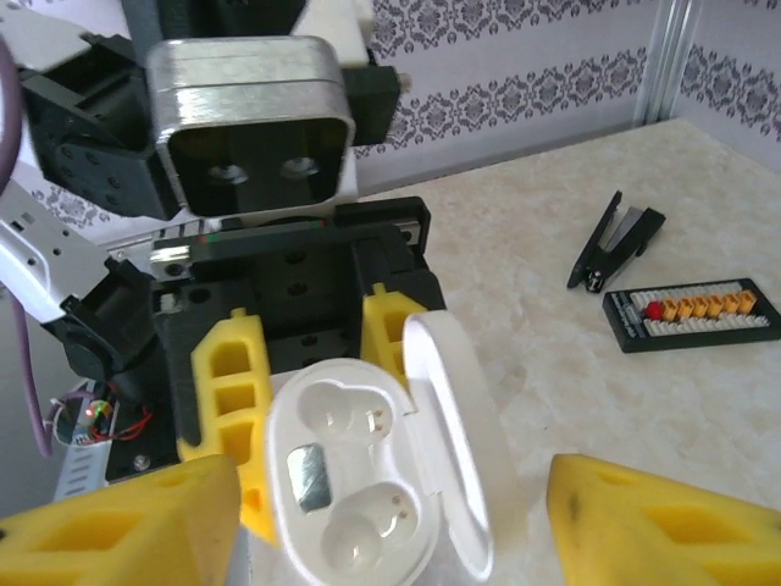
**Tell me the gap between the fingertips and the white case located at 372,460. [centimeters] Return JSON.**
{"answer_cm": 3.0}

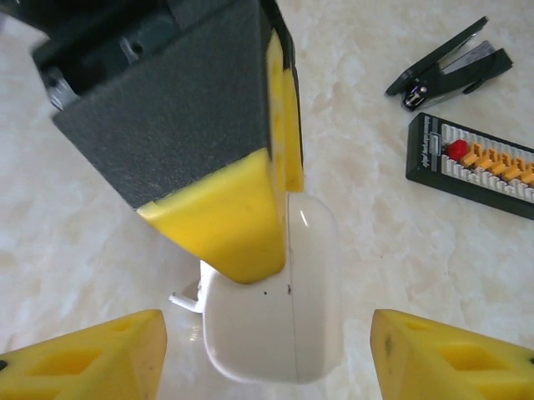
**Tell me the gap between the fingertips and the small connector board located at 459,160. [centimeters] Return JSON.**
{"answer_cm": 27.7}

